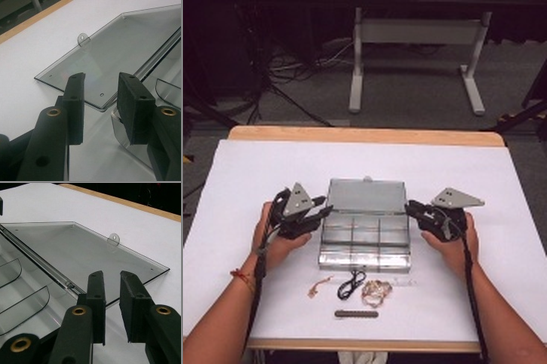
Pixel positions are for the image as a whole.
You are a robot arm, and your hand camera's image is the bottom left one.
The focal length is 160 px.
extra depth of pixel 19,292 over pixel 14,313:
39mm.
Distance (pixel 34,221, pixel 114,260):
183mm.
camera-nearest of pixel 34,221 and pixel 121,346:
Pixel 121,346.
